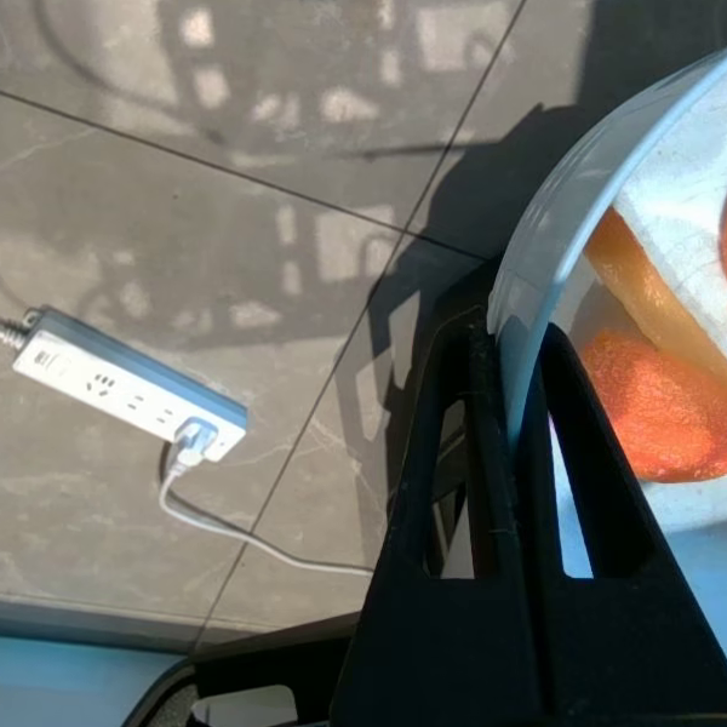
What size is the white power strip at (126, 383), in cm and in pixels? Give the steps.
Actual size ≈ 20.4 cm
Opposite edges: (27, 336), (241, 437)
Apparent size = √((241 - 27)² + (437 - 336)²) = 237 px
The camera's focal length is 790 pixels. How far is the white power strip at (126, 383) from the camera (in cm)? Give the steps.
Depth = focal length · actual size / apparent size = 790 · 20.4 / 237 = 68.0 cm
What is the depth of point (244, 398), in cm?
75.7
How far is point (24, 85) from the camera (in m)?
0.547
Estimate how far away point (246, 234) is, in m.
0.648
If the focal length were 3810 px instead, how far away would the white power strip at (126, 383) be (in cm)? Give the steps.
Depth = focal length · actual size / apparent size = 3810 · 20.4 / 237 = 327.9 cm
